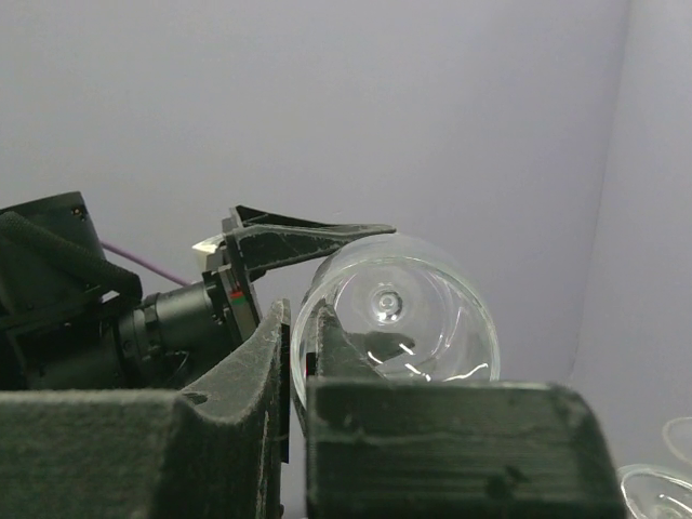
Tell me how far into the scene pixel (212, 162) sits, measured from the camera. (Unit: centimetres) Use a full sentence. The estimated depth of pixel (212, 162) from the camera is 55.9cm.
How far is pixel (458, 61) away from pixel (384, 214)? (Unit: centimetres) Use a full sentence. Measured in 3D, the distance from pixel (458, 61) to pixel (384, 214) is 23.0cm.
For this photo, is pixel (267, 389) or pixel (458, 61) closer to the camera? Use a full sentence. Between pixel (267, 389) and pixel (458, 61), the lens is nearest to pixel (267, 389).
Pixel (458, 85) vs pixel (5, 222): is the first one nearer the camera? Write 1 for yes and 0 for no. 0
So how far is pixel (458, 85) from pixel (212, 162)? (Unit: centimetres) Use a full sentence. The Euclidean distance from pixel (458, 85) to pixel (212, 162) measures 34.9cm.
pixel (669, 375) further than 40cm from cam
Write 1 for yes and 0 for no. 1
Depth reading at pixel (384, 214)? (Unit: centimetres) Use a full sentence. From the viewpoint of this photo, pixel (384, 214) is 65.3cm away.
